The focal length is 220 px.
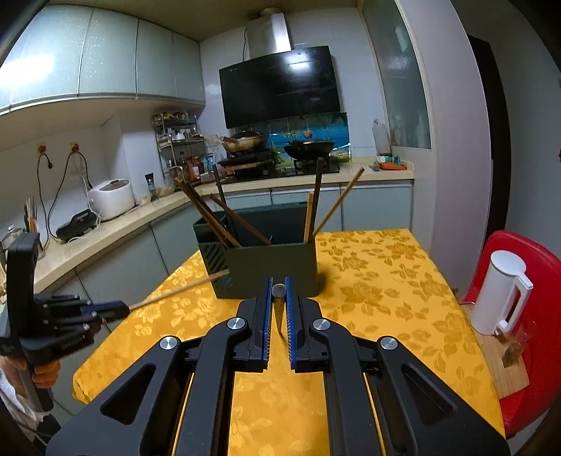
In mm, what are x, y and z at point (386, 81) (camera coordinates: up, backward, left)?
(998, -1054, -720)

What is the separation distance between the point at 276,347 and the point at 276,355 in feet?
0.053

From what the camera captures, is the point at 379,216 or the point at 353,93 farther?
the point at 353,93

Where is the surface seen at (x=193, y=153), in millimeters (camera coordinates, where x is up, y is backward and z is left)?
(609, -1550, 677)

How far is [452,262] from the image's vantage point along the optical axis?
29.13 inches

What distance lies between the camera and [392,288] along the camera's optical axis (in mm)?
361

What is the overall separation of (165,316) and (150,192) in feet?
3.630

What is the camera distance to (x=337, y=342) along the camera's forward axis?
66 millimetres

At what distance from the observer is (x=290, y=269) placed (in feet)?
1.213

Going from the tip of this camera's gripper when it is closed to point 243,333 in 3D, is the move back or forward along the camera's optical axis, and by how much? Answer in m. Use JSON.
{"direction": "back", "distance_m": 0.056}

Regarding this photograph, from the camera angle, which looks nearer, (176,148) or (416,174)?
(416,174)

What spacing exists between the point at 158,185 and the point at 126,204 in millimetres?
376

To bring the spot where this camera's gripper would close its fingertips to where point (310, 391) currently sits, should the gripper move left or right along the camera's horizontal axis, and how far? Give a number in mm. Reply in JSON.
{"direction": "right", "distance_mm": 39}

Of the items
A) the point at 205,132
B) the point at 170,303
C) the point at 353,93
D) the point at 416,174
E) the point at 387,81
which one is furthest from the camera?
the point at 205,132

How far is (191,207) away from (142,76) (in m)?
0.939

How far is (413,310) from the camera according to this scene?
29.6 centimetres

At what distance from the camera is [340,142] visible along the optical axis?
1447 millimetres

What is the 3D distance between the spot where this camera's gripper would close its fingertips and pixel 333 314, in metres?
0.249

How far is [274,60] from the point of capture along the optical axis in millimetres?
1190

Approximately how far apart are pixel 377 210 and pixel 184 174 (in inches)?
48.84

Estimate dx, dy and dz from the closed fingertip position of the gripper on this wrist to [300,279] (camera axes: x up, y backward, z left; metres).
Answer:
(-0.049, -0.246, -0.038)

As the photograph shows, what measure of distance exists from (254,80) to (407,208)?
4.327 ft

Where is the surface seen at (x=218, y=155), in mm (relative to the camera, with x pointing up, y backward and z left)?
(602, -1630, 481)

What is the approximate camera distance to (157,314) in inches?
15.07

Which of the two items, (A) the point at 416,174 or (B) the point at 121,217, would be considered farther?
(B) the point at 121,217

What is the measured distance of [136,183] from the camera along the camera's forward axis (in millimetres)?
1151

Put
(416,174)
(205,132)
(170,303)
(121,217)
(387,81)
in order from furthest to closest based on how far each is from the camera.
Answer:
(205,132) → (387,81) → (121,217) → (416,174) → (170,303)
